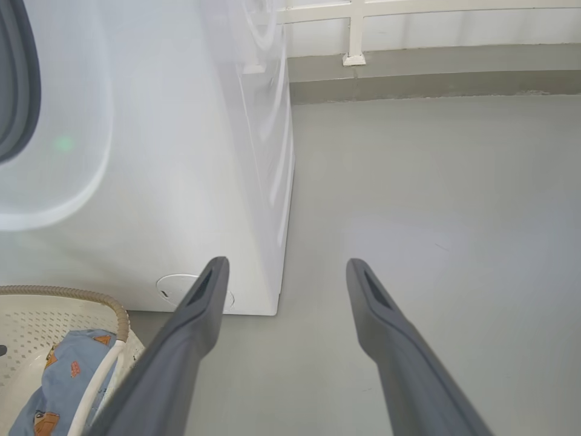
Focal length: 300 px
pixel <555, 384> to the low wall located at <466, 78> dist ... 31 inches
real distance pixel <342, 72> to pixel <45, 37> ... 32 inches
farther of the low wall located at <466, 78> and pixel <45, 37> ... The low wall located at <466, 78>
distance camera to pixel <535, 310> ... 16 inches
camera range to pixel <179, 230> ... 12 inches
pixel <307, 287> camera distance ... 19 inches
more distant: pixel <69, 63> or pixel <555, 384> ... Pixel <555, 384>
pixel <342, 72> depth estimate ... 34 inches
